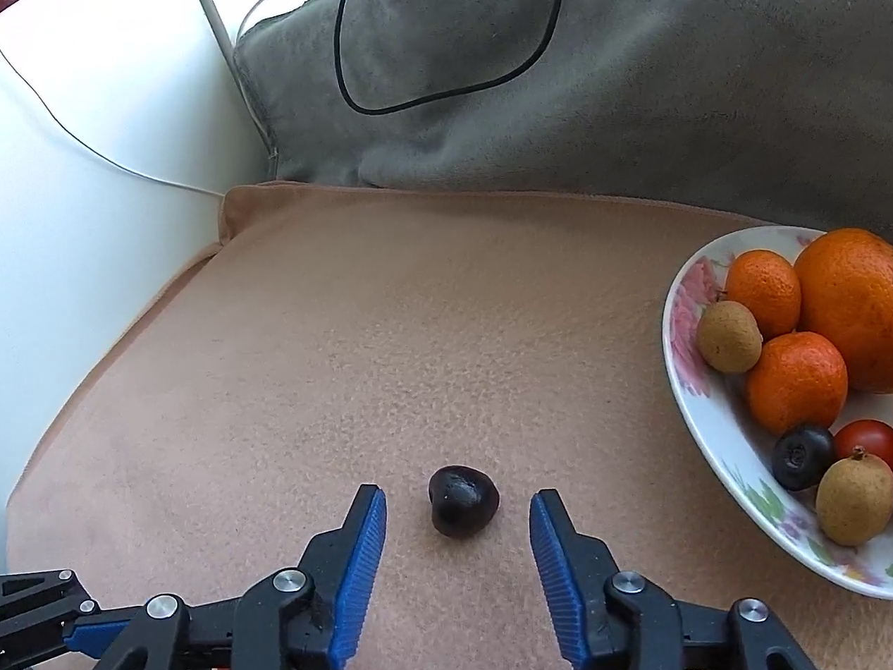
<question>If the blueberry were moved slightly leftward in the frame, would it get farther from the dark cherry at pixel (x=463, y=510) in the image?
(A) yes
(B) no</question>
<answer>B</answer>
<question>Viewing this photo the right way up, on which side of the blueberry does the dark cherry at pixel (x=463, y=510) appear: left or right?
(A) left
(B) right</question>
<answer>A</answer>
